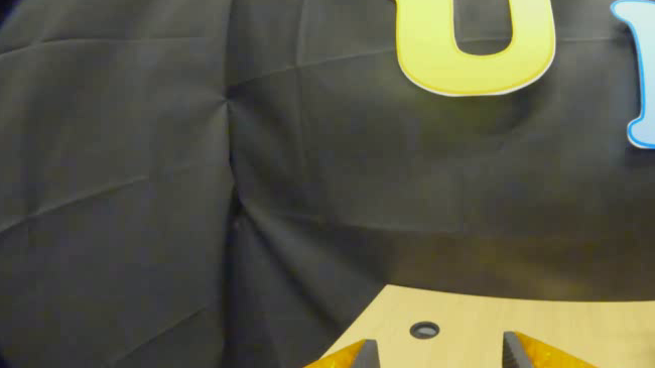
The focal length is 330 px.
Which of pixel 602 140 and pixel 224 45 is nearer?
pixel 602 140

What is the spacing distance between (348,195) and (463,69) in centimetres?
39.9

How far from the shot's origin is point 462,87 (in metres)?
0.547

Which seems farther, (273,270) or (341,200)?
(273,270)

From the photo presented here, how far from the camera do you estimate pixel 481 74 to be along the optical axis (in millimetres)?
522

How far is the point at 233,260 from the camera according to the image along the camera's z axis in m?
0.922

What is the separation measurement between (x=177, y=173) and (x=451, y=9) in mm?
757

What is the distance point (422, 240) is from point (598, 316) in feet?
1.413

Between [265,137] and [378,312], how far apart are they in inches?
22.63

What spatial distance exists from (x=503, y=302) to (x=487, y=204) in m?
0.260

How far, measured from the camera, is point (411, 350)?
0.507m

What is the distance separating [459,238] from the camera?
60.6 cm

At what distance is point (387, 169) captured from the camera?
672 mm

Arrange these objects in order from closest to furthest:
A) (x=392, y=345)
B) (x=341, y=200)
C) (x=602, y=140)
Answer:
(x=602, y=140) < (x=392, y=345) < (x=341, y=200)

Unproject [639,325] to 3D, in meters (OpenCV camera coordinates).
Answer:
(0.574, 0.322, 0.343)

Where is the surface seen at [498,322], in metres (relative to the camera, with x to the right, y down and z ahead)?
(0.320, 0.317, 0.519)

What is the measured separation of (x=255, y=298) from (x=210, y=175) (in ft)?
1.463

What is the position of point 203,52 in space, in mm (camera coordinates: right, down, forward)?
(-380, -404, 798)

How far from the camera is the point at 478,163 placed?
55.9cm

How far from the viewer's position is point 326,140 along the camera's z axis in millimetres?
751

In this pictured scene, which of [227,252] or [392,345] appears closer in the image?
[392,345]

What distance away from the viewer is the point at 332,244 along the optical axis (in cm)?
79.9

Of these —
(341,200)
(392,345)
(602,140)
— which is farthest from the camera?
(341,200)
